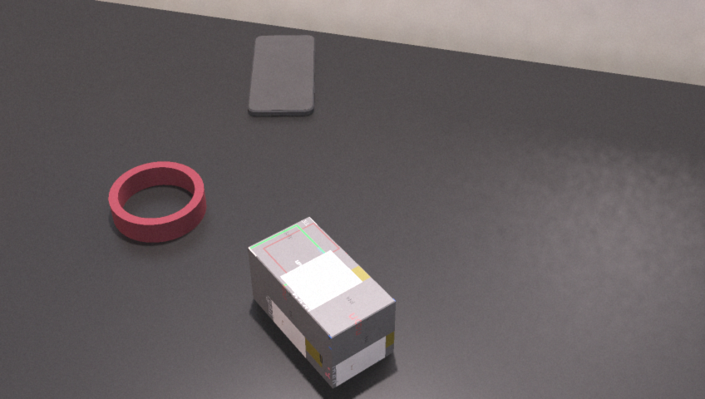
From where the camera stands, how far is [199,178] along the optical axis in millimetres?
955

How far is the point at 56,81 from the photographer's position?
1.121 m

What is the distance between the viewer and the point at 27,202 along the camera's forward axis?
0.965 m

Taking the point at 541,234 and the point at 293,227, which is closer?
the point at 293,227

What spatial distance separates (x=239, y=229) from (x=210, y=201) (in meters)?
0.052

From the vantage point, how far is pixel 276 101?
1076mm

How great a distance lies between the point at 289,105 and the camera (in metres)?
1.070

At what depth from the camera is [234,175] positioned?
994 mm

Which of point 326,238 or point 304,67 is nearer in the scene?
point 326,238

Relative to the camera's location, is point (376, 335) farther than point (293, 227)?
No

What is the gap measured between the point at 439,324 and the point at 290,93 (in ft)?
1.210

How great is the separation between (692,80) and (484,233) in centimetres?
44.4

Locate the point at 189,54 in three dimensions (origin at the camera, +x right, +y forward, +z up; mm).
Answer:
(-200, 1162, 178)

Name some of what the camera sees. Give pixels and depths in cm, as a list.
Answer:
- phone [283, 76]: 111.3 cm
- box [322, 301]: 77.6 cm

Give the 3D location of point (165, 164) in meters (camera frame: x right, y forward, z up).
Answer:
(-0.192, 0.971, 0.036)

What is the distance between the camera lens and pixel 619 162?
1.008 meters

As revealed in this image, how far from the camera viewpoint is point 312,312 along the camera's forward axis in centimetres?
76.6

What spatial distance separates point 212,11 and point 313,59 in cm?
25.0
